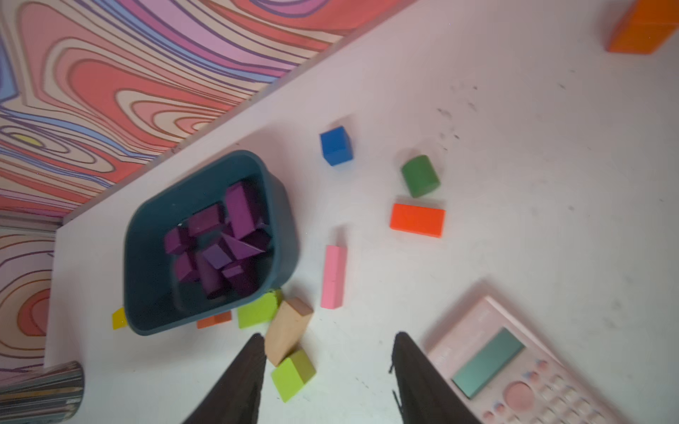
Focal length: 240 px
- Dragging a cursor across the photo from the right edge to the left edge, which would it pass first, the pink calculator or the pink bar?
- the pink calculator
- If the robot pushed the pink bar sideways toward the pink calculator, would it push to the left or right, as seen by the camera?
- right
